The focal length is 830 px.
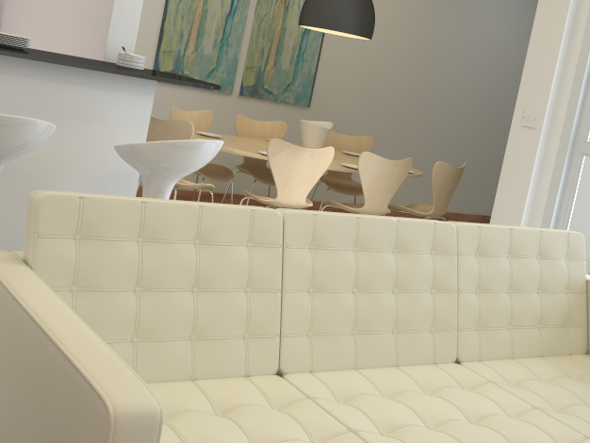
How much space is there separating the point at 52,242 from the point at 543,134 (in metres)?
3.99

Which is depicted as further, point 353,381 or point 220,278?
point 353,381

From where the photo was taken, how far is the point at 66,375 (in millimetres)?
1627

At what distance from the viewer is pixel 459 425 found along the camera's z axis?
98.6 inches

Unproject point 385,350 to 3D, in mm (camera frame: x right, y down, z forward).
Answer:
(303, 426, 2847)

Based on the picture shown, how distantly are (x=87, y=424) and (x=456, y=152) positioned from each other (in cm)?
834

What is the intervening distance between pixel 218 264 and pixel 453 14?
7161mm

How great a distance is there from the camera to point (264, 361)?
2.55 meters

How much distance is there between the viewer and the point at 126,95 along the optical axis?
3710 mm

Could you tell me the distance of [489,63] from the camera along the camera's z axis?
9433mm

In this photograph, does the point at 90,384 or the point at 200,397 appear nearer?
the point at 90,384

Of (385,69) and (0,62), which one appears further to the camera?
(385,69)

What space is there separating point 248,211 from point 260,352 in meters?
0.42

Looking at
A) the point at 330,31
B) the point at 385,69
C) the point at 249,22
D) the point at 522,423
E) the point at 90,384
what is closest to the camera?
the point at 90,384

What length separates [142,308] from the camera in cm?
232

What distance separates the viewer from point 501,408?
274 centimetres

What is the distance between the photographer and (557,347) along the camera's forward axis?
3.40 meters

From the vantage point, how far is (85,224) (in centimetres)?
222

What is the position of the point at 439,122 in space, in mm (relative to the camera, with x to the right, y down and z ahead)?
(1606, -1104, 9210)

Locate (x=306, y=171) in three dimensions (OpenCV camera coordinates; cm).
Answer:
(8, -34, 559)

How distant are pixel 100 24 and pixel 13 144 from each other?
1.57 m

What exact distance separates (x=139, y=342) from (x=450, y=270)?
48.4 inches

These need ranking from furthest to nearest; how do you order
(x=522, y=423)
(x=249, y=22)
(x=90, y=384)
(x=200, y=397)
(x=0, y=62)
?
1. (x=249, y=22)
2. (x=0, y=62)
3. (x=522, y=423)
4. (x=200, y=397)
5. (x=90, y=384)
